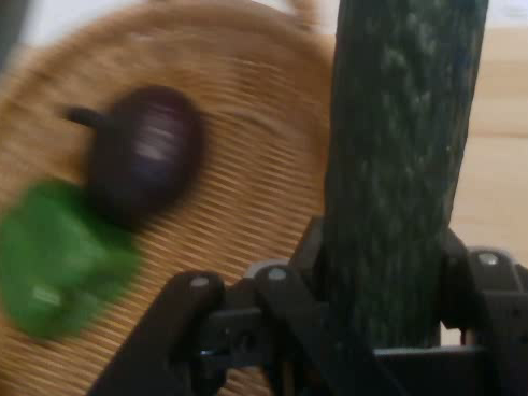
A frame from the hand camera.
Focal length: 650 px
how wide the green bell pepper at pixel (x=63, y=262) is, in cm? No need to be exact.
7 centimeters

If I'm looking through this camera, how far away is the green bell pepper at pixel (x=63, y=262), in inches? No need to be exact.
14 inches

